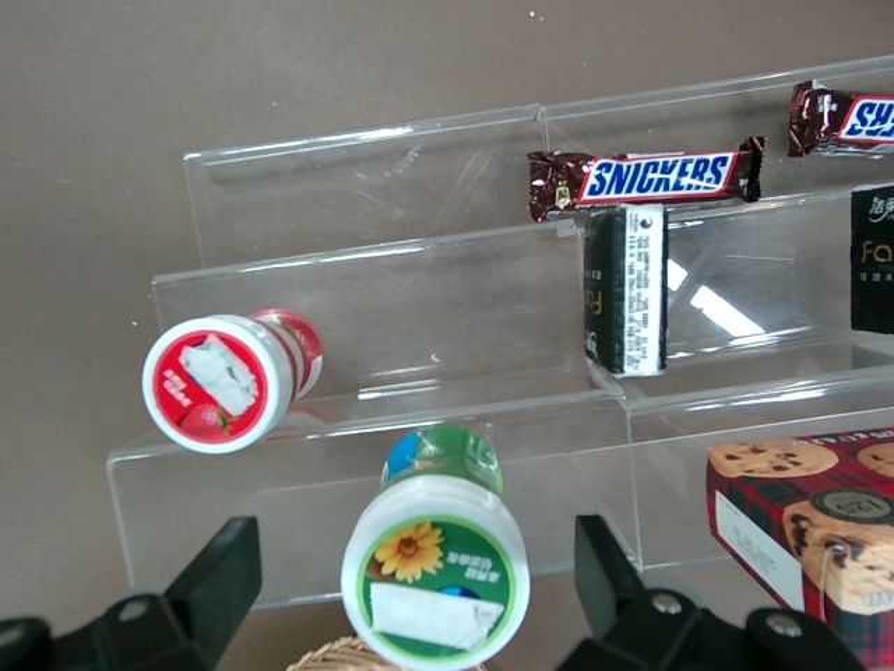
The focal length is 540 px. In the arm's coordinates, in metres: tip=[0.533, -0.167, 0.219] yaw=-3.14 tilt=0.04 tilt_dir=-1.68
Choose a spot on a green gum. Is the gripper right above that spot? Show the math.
Green gum: at (435, 571)
Spot straight below the gripper: (419, 521)
Gap right in the picture ≈ 0.005 m
Gap up in the picture ≈ -0.011 m
Picture right, in the arm's axes = (cos(yaw), sin(yaw)) = (cos(-3.14), sin(-3.14)) = (-1.000, -0.002)
Picture up, in the arm's axes = (-sin(yaw), cos(yaw)) = (0.002, -1.000)
Move = gap right · picture right + gap up · picture up = 0.005 · (-1.000, -0.002) + (-0.011) · (0.002, -1.000) = (-0.005, 0.011) m
New position = tip + move = (0.533, -0.167) + (-0.005, 0.011) = (0.528, -0.156) m
Length of the move = √((-0.005)² + 0.011²) = 0.012 m
Lined up (within 0.02 m)? 0.012 < 0.02, so yes
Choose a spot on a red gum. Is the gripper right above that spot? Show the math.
Red gum: at (222, 382)
Spot straight below the gripper: (419, 521)
Gap right in the picture ≈ -0.079 m
Gap up in the picture ≈ 0.032 m
Picture right, in the arm's axes = (cos(yaw), sin(yaw)) = (cos(-3.14), sin(-3.14)) = (-1.000, -0.002)
Picture up, in the arm's axes = (-sin(yaw), cos(yaw)) = (0.002, -1.000)
Move = gap right · picture right + gap up · picture up = -0.079 · (-1.000, -0.002) + 0.032 · (0.002, -1.000) = (0.079, -0.032) m
New position = tip + move = (0.533, -0.167) + (0.079, -0.032) = (0.612, -0.199) m
Length of the move = √(0.079² + (-0.032)²) = 0.085 m
Lined up (within 0.02 m)? 0.085 ≥ 0.02, so no
